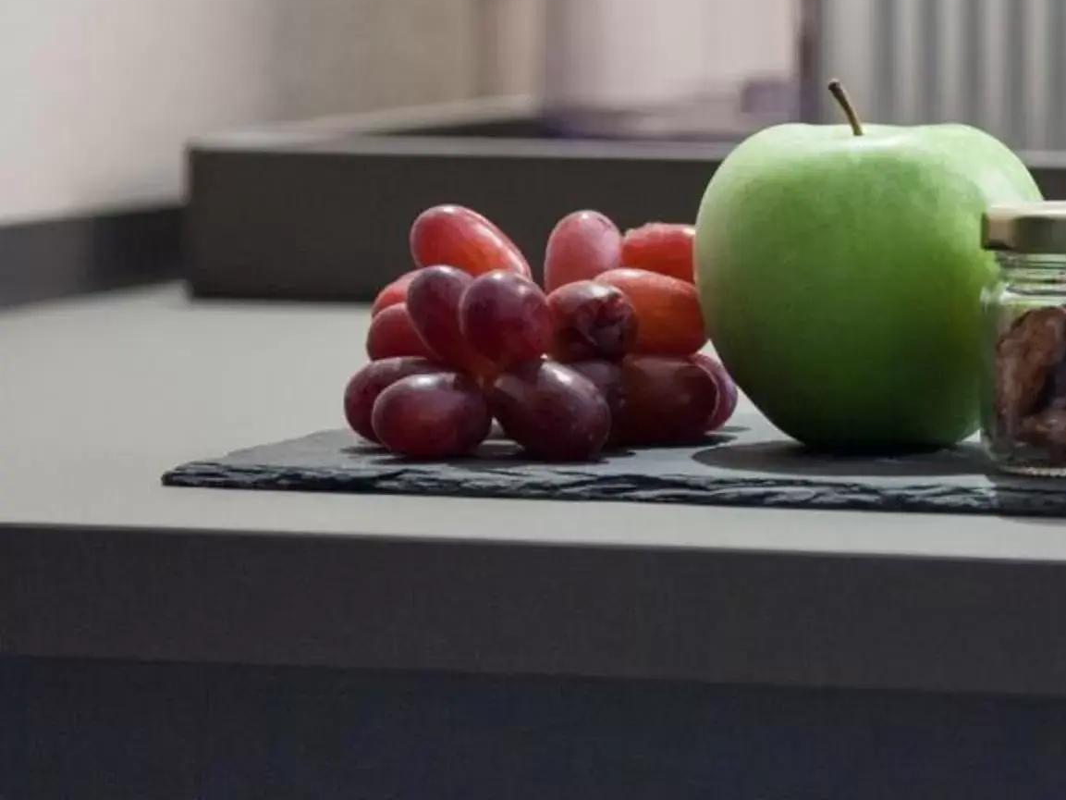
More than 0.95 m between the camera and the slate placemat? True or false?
true

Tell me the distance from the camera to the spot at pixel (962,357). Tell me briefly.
Depth: 1.42 m.

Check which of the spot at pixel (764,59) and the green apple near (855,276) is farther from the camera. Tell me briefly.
The spot at pixel (764,59).

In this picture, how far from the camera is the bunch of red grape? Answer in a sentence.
I'd say 1.41 m.

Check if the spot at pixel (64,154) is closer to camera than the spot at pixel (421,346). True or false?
false

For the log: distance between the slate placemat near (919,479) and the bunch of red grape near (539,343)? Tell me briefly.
Estimated: 0.10 m.

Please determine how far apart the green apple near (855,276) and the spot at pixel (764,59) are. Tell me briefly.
Around 0.71 m, point to point.

